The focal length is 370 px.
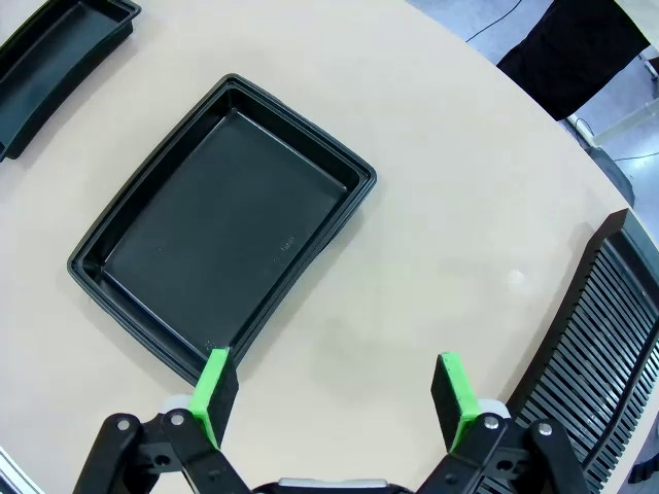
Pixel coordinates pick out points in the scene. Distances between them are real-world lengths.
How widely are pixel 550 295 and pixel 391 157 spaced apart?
0.19 m

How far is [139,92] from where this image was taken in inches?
10.55

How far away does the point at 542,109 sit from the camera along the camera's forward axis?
328 millimetres

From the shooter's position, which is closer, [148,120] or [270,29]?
[148,120]

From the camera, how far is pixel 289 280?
235 millimetres

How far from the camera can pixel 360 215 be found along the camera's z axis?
11.01 inches

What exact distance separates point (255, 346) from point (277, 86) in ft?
0.69

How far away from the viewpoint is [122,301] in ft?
0.74

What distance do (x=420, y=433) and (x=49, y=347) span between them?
301mm

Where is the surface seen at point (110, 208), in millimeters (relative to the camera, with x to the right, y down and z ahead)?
(-150, -33, 221)

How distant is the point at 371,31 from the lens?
31.0 cm

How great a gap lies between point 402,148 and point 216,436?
260 mm

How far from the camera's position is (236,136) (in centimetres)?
27.2

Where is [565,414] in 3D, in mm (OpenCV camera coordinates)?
(208, 139, 258)

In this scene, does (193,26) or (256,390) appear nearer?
(256,390)

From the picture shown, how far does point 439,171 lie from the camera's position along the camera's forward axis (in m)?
0.30

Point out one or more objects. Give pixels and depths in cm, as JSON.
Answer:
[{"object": "rack", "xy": [609, 340], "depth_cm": 27.7}]
